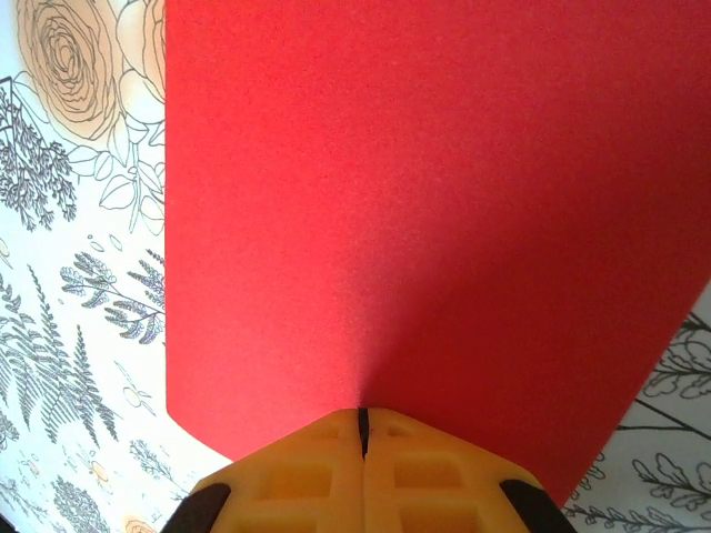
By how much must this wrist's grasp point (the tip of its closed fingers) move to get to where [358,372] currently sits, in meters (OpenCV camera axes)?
(-0.001, -0.014, -0.005)

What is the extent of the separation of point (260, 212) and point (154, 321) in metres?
0.058

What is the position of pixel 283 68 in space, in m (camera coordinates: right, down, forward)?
(-0.013, -0.034, 0.074)

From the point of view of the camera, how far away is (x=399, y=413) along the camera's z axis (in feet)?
0.287

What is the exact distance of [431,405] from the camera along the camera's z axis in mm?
82

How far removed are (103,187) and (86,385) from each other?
0.088m

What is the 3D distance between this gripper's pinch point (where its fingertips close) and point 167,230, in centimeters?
6.6

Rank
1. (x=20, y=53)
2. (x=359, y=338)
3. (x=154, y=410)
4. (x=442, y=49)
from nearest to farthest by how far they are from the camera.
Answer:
(x=442, y=49), (x=359, y=338), (x=20, y=53), (x=154, y=410)

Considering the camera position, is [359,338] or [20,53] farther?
[20,53]

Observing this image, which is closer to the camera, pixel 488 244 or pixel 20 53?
pixel 488 244

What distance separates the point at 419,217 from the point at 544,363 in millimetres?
31

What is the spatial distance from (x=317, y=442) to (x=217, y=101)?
0.066 metres

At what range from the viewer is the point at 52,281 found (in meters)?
0.145

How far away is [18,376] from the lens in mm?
193

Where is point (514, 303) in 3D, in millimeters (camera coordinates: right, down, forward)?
(24, 6, 68)

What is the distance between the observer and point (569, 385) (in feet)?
0.224

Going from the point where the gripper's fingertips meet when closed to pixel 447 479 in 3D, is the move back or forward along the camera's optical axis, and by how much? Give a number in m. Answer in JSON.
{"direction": "back", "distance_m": 0.022}

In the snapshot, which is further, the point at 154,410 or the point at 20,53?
the point at 154,410

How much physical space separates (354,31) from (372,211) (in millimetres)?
28

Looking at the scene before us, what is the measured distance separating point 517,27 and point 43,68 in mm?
114

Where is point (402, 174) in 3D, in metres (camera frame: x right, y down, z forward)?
(0.007, -0.015, 0.070)

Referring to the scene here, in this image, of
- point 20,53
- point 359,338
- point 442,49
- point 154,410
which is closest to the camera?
point 442,49

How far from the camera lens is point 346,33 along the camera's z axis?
6.7cm

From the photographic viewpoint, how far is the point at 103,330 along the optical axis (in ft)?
0.455

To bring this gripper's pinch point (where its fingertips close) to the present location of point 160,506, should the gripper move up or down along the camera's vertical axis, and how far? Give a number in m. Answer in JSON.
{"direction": "down", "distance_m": 0.057}

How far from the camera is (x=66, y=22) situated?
98 millimetres

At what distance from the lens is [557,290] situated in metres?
0.064
